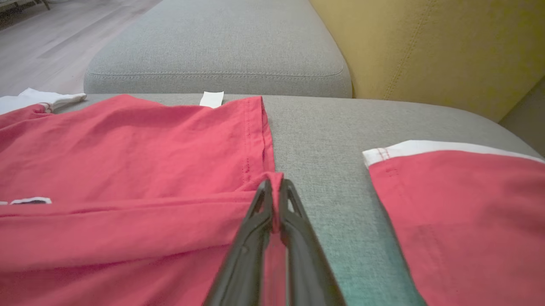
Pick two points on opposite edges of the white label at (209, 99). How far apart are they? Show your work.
Physical size ≈ 2.6 cm
Edge pixels: (201, 99), (222, 99)
Size in pixels = 222 − 201 = 21 px
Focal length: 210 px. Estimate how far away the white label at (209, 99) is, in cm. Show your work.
Depth = focal length × physical size / size in pixels = 210 × 2.6 / 21 = 26.0 cm
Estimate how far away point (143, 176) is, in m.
0.152
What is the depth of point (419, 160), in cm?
14.7
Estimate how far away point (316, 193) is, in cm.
15.7
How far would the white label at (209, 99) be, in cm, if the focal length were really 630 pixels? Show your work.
Depth = focal length × physical size / size in pixels = 630 × 2.6 / 21 = 78.0 cm
